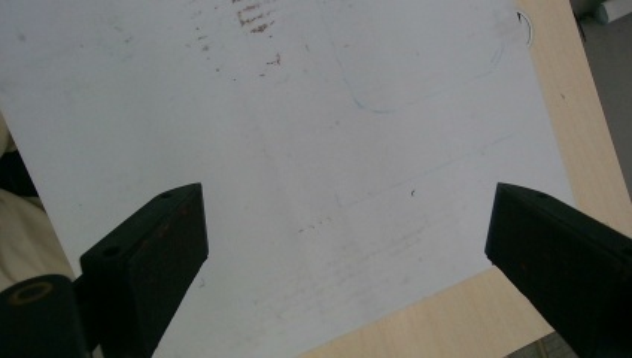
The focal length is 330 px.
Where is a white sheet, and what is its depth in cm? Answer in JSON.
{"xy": [336, 149], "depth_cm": 32.6}
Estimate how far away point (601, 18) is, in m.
1.10
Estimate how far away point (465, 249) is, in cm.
35.3
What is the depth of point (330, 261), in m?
0.33
